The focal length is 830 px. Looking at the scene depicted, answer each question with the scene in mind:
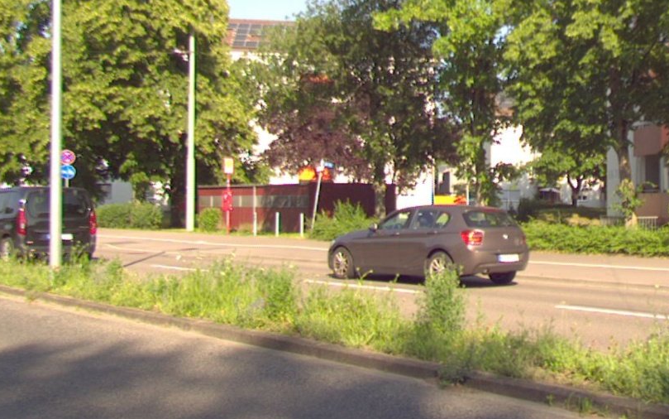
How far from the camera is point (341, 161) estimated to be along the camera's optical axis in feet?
168

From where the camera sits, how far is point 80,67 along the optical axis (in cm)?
4427

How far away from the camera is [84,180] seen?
4957cm

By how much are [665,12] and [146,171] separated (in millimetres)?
33481

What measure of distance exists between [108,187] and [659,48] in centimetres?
4694

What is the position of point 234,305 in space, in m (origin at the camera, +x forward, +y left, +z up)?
(9.61, 1.05, -1.03)

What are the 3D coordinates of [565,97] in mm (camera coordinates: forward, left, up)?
(21139, -6104, 2894)

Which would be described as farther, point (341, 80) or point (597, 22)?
point (341, 80)

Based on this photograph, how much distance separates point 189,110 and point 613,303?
34.8 metres

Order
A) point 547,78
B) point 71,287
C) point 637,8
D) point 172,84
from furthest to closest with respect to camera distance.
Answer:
1. point 172,84
2. point 547,78
3. point 637,8
4. point 71,287

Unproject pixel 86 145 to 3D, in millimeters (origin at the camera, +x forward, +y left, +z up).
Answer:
(45370, 12272, 3256)

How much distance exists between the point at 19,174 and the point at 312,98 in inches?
1240

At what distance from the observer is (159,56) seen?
54.1 meters

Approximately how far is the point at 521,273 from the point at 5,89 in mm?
48684

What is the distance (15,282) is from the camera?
569 inches

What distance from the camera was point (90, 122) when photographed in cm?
4258

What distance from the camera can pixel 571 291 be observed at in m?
14.0

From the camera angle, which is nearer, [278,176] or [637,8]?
[637,8]

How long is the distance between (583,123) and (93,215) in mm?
11648

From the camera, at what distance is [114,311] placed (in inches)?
425

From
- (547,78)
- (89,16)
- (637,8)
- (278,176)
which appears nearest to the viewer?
(637,8)

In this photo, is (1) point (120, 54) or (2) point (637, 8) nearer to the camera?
(2) point (637, 8)

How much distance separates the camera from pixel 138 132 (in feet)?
144
